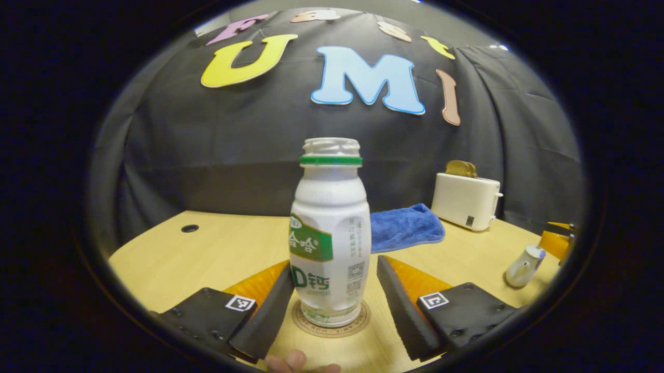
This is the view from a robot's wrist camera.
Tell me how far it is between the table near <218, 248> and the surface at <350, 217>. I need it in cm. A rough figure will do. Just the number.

34

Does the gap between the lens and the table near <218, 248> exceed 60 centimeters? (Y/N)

N.

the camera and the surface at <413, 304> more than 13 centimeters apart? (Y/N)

N.

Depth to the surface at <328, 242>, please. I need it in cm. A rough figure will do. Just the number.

9

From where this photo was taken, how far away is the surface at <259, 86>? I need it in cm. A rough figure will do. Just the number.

38

